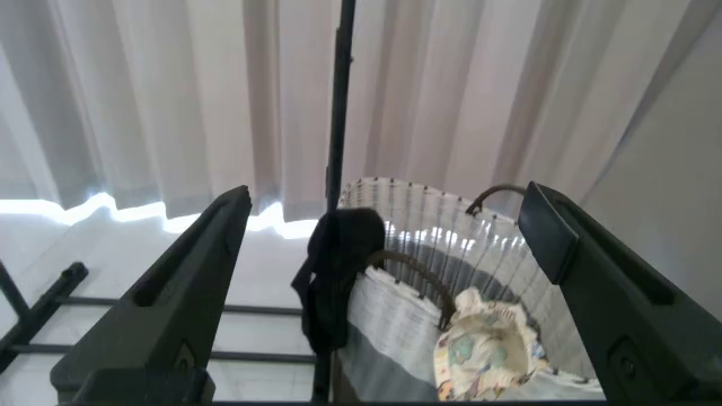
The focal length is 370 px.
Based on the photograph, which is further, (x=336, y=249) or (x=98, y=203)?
(x=98, y=203)

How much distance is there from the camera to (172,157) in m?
1.217

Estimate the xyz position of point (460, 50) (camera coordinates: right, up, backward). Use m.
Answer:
(0.293, 0.431, -1.038)

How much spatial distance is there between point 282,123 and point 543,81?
808mm

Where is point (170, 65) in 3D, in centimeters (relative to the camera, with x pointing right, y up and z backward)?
(-54.1, 39.6, -106.2)

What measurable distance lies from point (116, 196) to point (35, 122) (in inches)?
12.41

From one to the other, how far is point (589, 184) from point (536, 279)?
0.833m

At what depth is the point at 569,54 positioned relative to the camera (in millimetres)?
1063

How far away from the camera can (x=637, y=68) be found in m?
1.080

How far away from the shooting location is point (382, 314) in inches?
20.79

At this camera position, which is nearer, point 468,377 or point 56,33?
point 468,377

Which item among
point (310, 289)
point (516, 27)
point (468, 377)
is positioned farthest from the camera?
point (516, 27)

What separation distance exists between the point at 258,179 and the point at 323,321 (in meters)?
0.820

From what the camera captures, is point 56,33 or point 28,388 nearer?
point 28,388

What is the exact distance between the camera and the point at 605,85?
43.60 inches

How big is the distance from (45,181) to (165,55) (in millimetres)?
641

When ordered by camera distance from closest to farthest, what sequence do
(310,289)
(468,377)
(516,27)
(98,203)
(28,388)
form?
1. (468,377)
2. (310,289)
3. (28,388)
4. (516,27)
5. (98,203)

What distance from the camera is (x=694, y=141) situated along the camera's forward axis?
3.156ft

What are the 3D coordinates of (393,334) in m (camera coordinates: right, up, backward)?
(0.052, -0.191, -0.531)

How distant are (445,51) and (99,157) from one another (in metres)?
1.181

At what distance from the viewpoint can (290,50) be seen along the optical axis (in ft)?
3.371

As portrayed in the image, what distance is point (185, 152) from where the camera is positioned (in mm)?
1220

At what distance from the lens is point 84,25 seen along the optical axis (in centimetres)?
100.5
